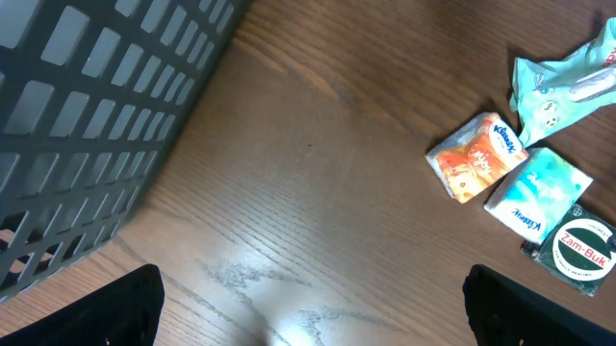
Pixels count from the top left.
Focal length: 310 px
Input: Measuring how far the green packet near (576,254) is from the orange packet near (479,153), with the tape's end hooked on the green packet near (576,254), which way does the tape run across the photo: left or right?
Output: left
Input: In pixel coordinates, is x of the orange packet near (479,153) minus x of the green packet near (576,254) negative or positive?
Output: negative
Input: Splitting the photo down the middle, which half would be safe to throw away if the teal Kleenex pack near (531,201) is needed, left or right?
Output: left
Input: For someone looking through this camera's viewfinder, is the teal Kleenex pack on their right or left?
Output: right
